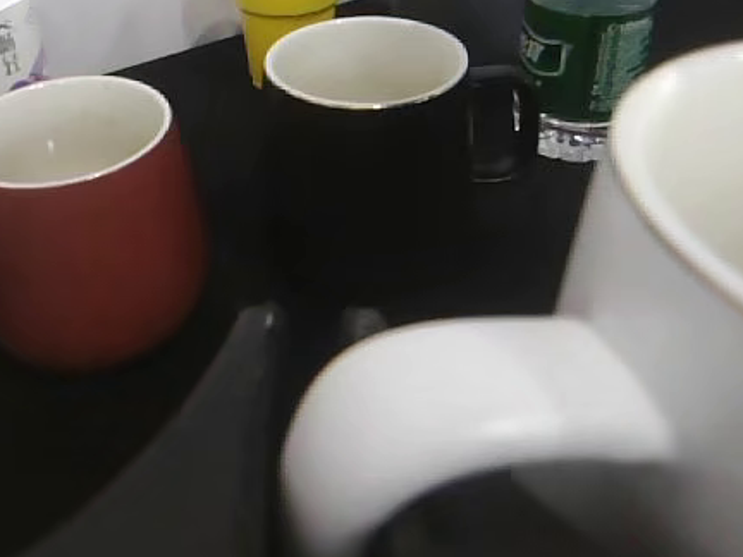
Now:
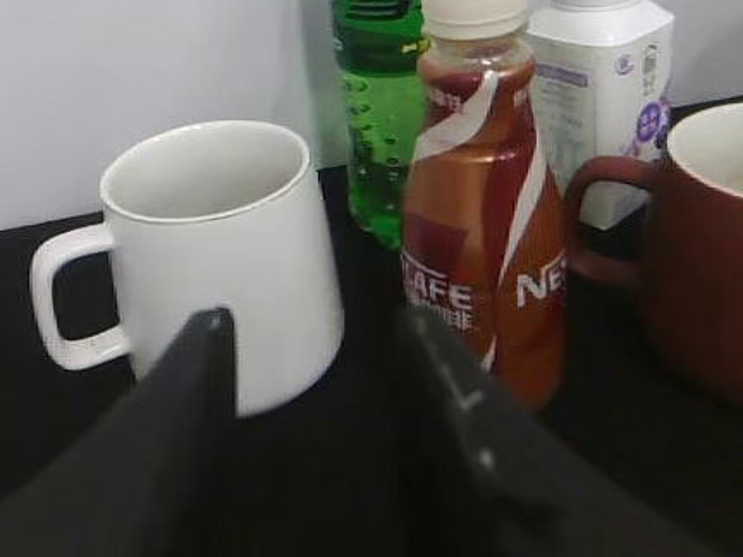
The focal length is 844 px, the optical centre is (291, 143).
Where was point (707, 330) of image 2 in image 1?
[5, 312]
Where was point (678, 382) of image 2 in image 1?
[6, 362]
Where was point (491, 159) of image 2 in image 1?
out of view
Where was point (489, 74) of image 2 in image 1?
out of view
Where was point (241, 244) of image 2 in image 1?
out of view
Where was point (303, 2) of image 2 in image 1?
out of view
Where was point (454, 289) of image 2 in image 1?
out of view
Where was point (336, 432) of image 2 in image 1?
out of view
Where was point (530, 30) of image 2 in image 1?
out of view
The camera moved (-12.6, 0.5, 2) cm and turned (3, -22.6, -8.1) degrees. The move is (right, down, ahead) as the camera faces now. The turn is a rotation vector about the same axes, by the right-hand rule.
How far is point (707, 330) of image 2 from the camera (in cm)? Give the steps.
Match in image 1: (5, 312)
Lens distortion: small
Without the rotation = (5, 312) rotated by (-3, 22.6, 8.1) degrees = (323, 331)
Shift in x = 323 − 707 = -384 px
Pixels from centre = 323 − 291 = 32 px
Depth = (focal length × move right − pixels from centre × move ahead) ÷ shift = (844 × (-12.6) − 32 × 2) ÷ (-384) = (-10634.4 − 64) ÷ (-384) = -10698.4 ÷ (-384) = 27.9 cm
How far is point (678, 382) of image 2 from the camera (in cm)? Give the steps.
Match in image 1: (6, 362)
Lens distortion: small
Without the rotation = (6, 362) rotated by (-3, 22.6, 8.1) degrees = (317, 378)
Shift in x = 317 − 678 = -361 px
Pixels from centre = 317 − 291 = 26 px
Depth = (focal length × move right − pixels from centre × move ahead) ÷ shift = (844 × (-12.6) − 26 × 2) ÷ (-361) = (-10634.4 − 52) ÷ (-361) = -10686.4 ÷ (-361) = 29.6 cm
